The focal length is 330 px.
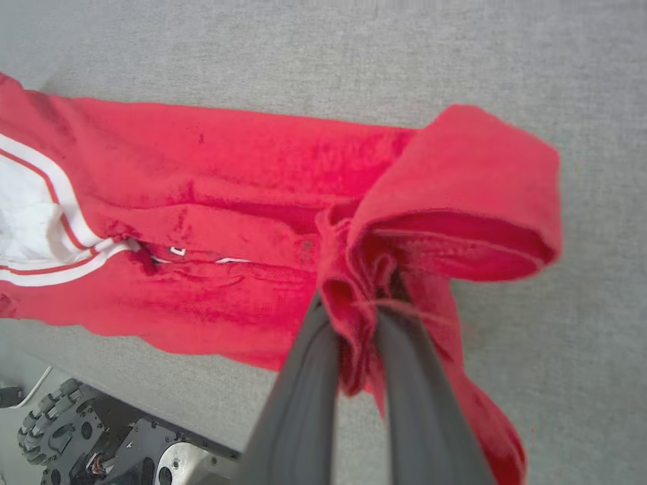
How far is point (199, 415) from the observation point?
0.22 meters

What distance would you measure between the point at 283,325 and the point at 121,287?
11.1cm

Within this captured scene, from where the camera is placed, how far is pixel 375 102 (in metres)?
0.17

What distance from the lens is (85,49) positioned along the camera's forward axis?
269 mm

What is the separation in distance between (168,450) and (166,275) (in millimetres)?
401

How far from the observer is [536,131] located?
14.0 cm

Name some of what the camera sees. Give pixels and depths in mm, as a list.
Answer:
- garment (231, 202): 189 mm

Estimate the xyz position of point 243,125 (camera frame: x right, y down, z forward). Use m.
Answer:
(-0.045, -0.067, 0.193)

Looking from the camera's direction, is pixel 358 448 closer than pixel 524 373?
No

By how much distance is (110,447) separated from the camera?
1.713ft

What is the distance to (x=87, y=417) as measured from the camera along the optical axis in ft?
1.68

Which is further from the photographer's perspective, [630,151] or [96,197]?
[96,197]

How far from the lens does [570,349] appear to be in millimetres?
130

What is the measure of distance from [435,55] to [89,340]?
0.981ft

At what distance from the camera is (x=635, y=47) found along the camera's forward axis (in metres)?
0.13

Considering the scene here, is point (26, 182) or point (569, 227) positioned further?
point (26, 182)

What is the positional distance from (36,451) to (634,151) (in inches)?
30.90

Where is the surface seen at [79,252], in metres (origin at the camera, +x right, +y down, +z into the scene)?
(-0.162, 0.007, 0.233)
